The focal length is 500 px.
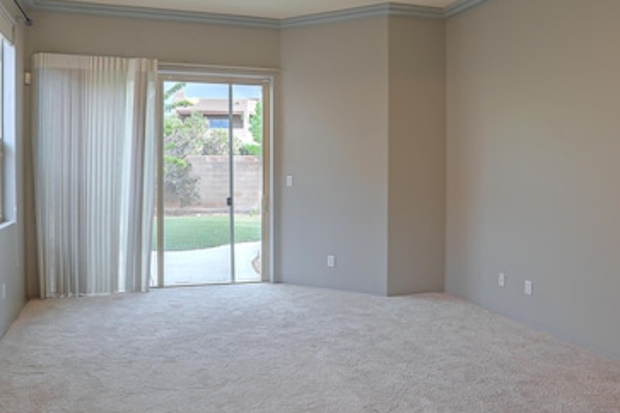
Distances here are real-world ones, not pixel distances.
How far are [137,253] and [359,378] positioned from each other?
2.76 metres

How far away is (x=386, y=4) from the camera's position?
4.89 m

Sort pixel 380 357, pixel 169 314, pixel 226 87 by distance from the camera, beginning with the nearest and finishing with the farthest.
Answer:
1. pixel 380 357
2. pixel 169 314
3. pixel 226 87

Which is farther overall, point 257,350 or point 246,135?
point 246,135

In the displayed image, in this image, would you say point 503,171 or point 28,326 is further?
point 503,171

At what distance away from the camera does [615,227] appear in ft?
11.9

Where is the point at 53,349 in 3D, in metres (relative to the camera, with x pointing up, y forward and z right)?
(-1.01, 3.50, -1.83)

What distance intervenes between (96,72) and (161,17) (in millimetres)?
867

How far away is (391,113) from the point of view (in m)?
5.08

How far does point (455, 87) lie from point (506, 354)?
2.64 metres

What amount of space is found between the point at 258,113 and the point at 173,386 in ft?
10.6

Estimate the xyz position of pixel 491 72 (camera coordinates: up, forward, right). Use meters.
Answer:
(1.23, 4.67, 1.62)

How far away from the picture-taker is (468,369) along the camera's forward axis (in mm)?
3425

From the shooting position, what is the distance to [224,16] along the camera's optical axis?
5069 millimetres

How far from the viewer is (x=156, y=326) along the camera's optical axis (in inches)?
159

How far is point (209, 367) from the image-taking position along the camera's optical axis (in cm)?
331

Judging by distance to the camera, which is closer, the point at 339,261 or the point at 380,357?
the point at 380,357

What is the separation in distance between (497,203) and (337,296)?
1.74 metres

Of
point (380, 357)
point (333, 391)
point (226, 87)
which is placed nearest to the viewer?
point (333, 391)

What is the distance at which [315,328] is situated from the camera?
13.6ft

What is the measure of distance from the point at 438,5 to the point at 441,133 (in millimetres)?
1273

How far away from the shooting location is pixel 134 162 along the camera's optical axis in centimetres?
483

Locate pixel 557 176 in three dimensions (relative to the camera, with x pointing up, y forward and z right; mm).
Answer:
(241, 4057, 1884)
